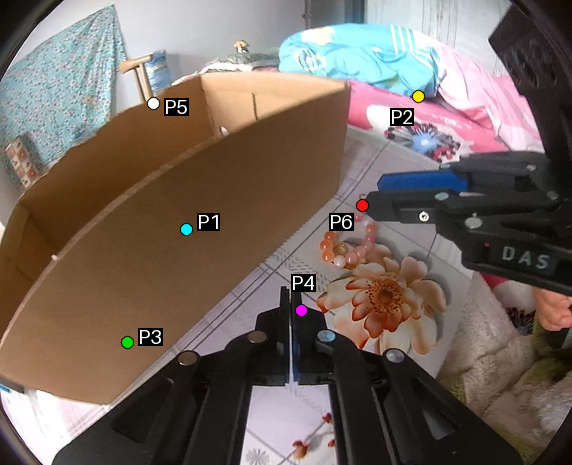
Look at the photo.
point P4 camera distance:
9.3 centimetres
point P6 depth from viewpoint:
20.4 centimetres
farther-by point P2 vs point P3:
34.5 centimetres
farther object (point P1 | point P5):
Point P5
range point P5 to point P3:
25.5 centimetres
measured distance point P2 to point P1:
67.0 centimetres
